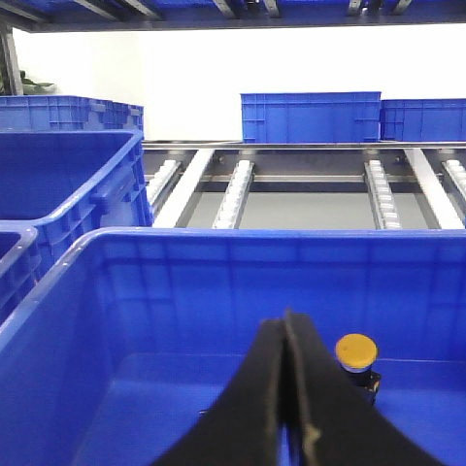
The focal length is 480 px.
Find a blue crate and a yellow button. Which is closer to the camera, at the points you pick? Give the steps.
Blue crate: at (416, 118), depth ≈ 177.0 cm
Yellow button: at (354, 349), depth ≈ 44.0 cm
Comparison: 44.0 < 177.0
Closer: yellow button
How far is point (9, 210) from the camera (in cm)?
84.9
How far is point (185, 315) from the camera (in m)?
0.517
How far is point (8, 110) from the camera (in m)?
1.522
